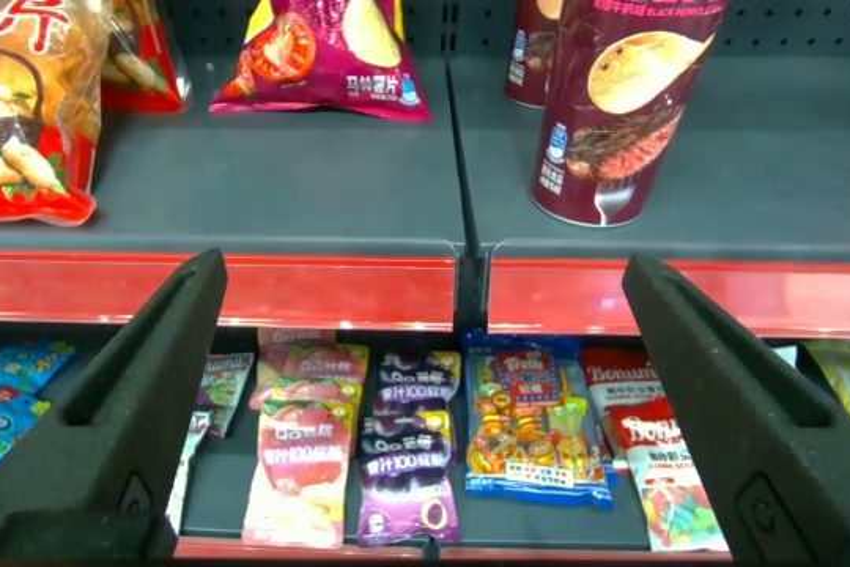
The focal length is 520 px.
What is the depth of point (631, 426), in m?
0.616
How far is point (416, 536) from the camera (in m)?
0.545
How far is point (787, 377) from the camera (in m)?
0.083
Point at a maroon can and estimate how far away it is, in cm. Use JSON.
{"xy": [633, 41], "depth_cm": 22.4}
